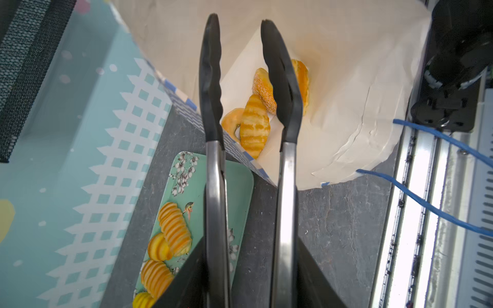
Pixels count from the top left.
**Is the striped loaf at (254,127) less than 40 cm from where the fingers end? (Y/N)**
Y

